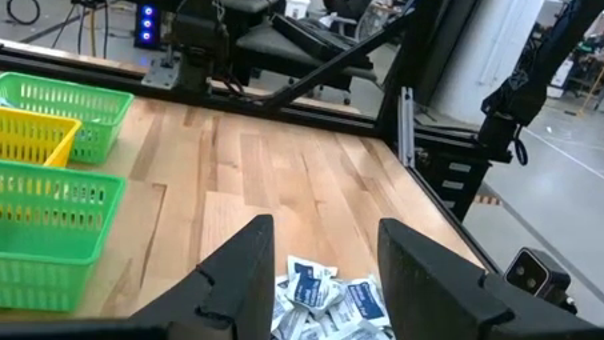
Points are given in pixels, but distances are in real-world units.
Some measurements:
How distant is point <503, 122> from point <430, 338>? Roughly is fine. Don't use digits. nine hundred forty-one millimetres
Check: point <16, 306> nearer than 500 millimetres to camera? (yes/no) yes
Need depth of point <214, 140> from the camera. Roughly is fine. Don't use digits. seven hundred thirty-five millimetres
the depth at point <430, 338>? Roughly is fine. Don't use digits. seventy-eight millimetres
